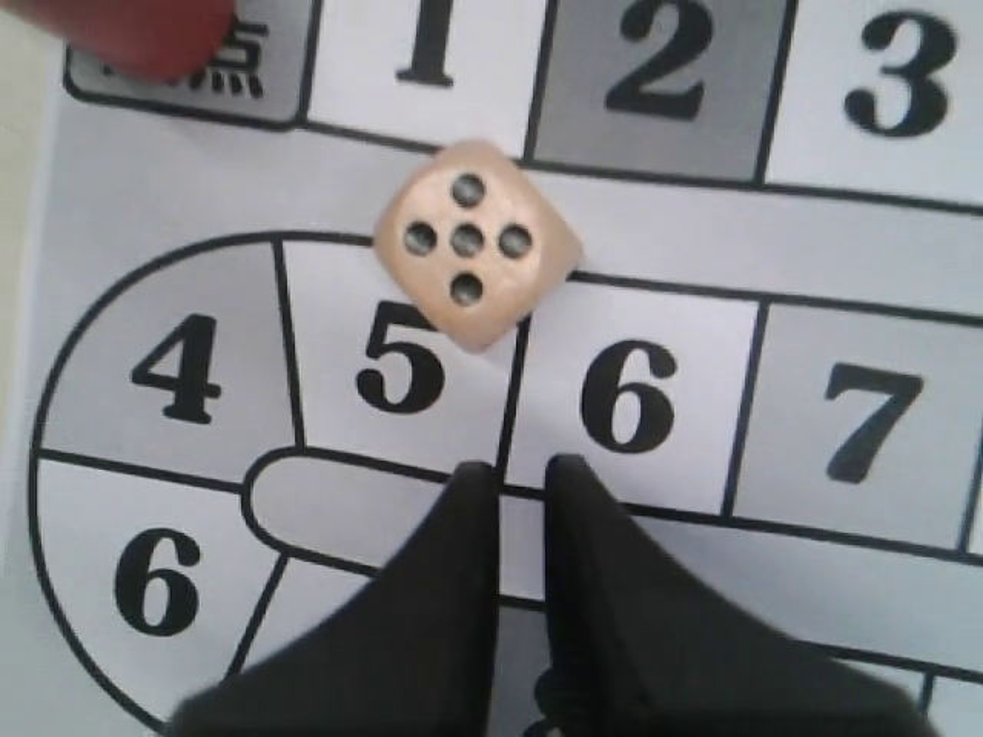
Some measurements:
> Wider than 1 cm? I mean the die.
Yes.
> What's the depth of the die in this frame? In centimeters, please.
12.8 cm.
